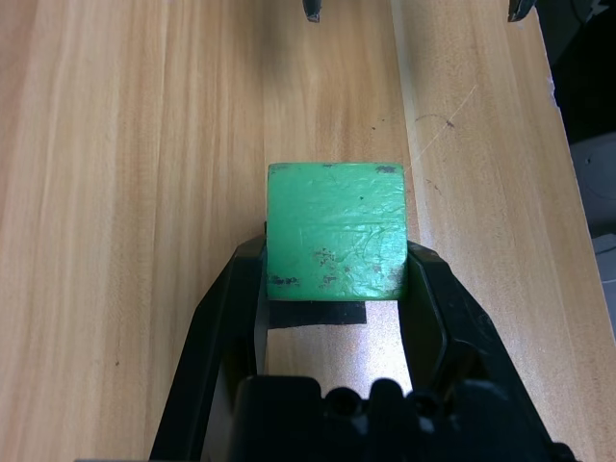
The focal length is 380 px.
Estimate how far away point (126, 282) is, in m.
0.188
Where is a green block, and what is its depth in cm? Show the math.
Position in the image: (337, 216)
Endpoints: (268, 232), (406, 232)
Span in the image = 406 - 268 = 138 px
True span ≈ 3.9 cm
Depth = focal length × true span / span in the image = 380 × 3.9 / 138 = 10.7 cm
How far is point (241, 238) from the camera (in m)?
0.195
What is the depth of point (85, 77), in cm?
21.9
